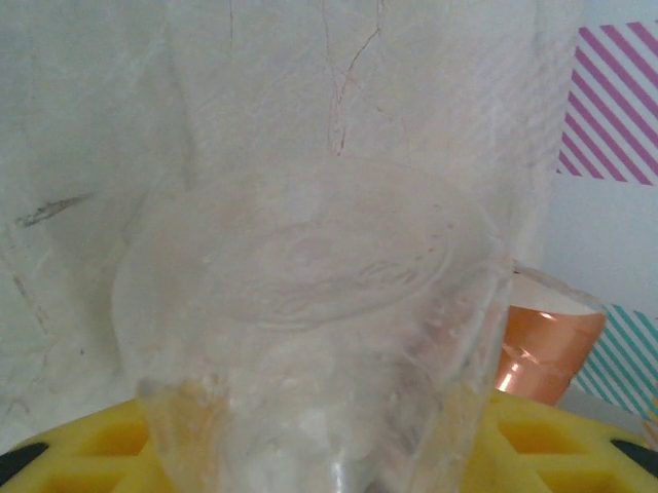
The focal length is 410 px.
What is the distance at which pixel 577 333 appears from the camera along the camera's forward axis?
0.14m

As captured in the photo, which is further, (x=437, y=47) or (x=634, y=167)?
(x=634, y=167)

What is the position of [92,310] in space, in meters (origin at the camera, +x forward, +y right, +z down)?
(0.090, -0.052, 0.014)

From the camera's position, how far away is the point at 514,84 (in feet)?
0.61

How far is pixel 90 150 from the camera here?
0.08 m

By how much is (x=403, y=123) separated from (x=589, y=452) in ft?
0.36

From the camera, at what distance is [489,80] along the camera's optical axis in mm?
171

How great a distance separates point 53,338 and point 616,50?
0.957 ft

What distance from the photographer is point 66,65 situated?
7.4cm

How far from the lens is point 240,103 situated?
9.9 centimetres

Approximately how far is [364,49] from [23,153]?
0.304 ft

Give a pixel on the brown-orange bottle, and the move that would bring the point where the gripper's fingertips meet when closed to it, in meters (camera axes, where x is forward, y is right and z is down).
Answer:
(545, 349), offset (0.050, 0.079, 0.001)

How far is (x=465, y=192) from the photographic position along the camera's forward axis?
0.18 m

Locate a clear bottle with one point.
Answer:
[308, 308]

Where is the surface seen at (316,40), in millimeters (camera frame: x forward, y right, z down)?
(109, -2, -56)

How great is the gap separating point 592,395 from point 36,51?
0.39 m

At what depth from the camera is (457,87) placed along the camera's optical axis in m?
0.16

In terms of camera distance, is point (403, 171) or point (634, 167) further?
point (634, 167)
